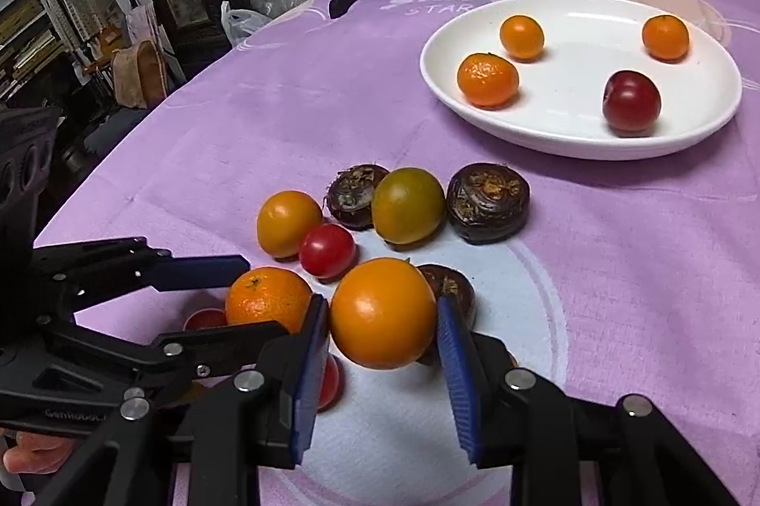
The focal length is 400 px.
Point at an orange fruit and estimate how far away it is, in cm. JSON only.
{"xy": [382, 313], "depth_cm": 11.2}
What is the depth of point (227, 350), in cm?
12.7
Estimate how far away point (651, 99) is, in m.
0.184
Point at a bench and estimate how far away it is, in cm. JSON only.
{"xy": [682, 300], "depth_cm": 13.7}
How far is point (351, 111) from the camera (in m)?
0.316
